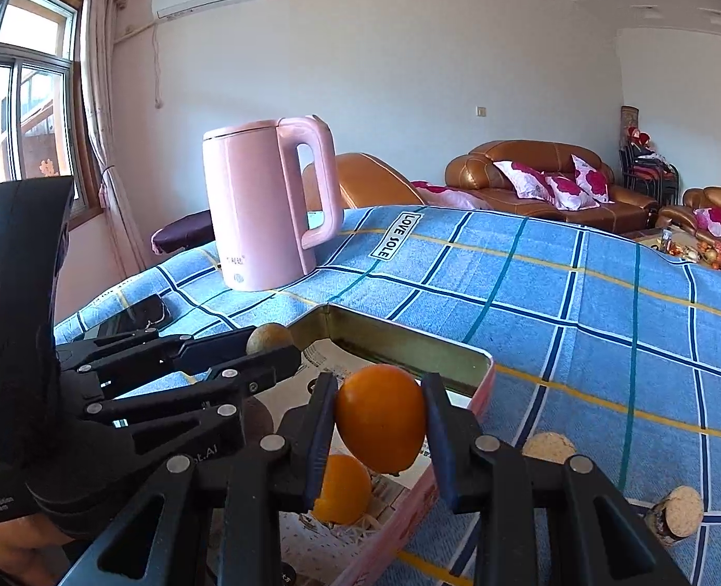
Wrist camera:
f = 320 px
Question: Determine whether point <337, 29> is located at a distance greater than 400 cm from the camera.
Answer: No.

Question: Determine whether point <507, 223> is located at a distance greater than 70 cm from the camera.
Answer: No.

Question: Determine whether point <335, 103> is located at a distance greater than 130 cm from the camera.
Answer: Yes.

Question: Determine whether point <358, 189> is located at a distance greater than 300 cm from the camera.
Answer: No.

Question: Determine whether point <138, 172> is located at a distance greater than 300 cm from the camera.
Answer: No.

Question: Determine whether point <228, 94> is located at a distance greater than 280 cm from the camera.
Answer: No.

